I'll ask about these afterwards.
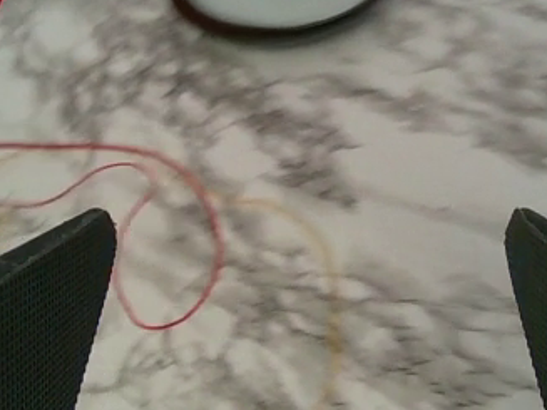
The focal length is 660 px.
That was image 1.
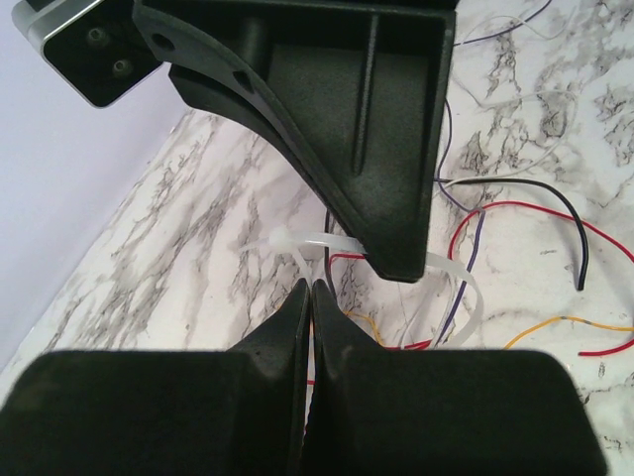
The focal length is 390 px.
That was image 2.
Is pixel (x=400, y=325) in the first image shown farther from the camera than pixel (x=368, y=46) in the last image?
yes
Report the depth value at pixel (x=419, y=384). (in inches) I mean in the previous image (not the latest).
13.8 inches
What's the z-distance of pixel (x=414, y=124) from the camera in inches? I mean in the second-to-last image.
18.3 inches
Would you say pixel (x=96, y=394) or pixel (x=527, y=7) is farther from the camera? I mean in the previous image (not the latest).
pixel (x=527, y=7)
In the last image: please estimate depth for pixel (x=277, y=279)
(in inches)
12.9 inches
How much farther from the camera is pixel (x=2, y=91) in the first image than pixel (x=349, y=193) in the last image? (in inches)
17.4 inches
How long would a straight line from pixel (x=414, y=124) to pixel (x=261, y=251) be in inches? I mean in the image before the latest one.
5.7 inches
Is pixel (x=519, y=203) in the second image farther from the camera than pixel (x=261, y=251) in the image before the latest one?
no
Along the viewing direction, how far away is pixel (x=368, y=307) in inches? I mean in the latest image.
10.6 inches
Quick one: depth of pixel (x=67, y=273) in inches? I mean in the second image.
21.1 inches
